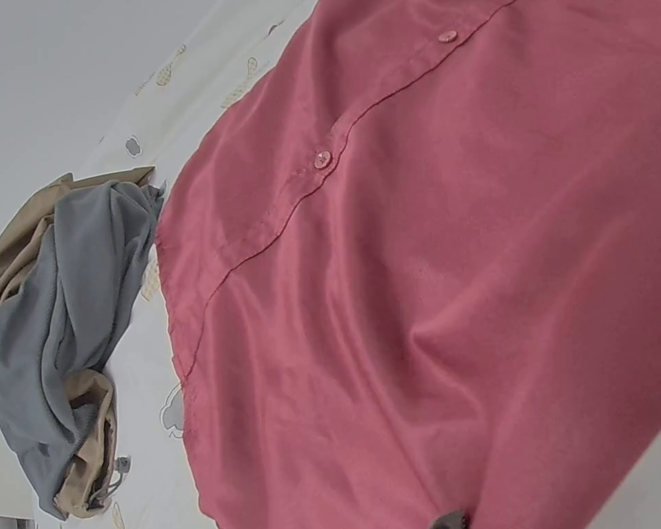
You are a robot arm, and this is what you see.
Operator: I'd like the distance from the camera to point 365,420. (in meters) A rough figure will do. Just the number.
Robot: 0.11
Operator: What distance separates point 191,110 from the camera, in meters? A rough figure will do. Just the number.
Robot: 0.61
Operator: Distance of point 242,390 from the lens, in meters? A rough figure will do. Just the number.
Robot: 0.17
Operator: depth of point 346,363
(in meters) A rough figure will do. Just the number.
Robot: 0.13
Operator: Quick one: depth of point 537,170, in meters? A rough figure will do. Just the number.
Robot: 0.12
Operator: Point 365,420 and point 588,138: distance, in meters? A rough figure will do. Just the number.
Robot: 0.13
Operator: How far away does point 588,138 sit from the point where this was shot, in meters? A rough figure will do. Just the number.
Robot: 0.11
